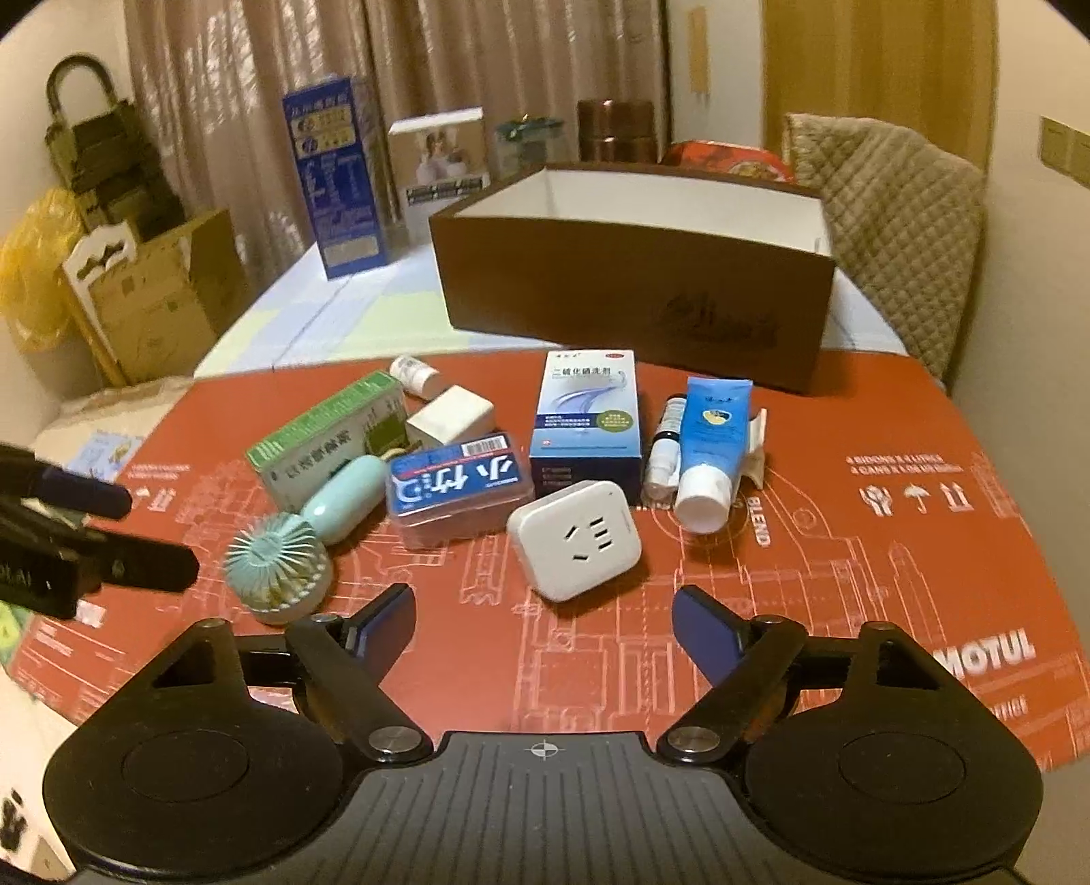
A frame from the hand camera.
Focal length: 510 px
Input: How wide do my fingers need to spread to hold the white plug adapter?
Output: 61 mm
Input: What's the depth of the blue tube in this frame?
Output: 280 mm
Input: Which is the far one, the blue-and-white medicine box or the white plug adapter?
Output: the blue-and-white medicine box
Input: In the actual world, the white plug adapter located at (580,538) is how far from the blue tube located at (712,443)?
Output: 98 mm
